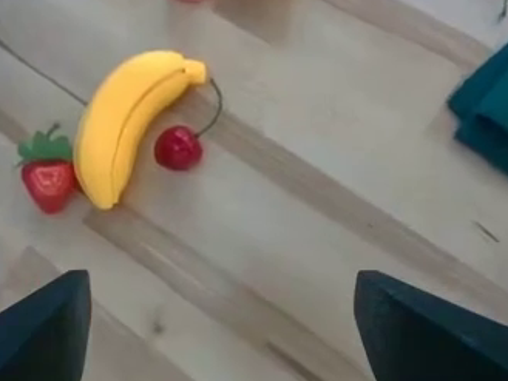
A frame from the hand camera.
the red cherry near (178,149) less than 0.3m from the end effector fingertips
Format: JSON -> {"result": true}
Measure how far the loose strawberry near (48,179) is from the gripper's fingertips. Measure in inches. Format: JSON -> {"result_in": 8}
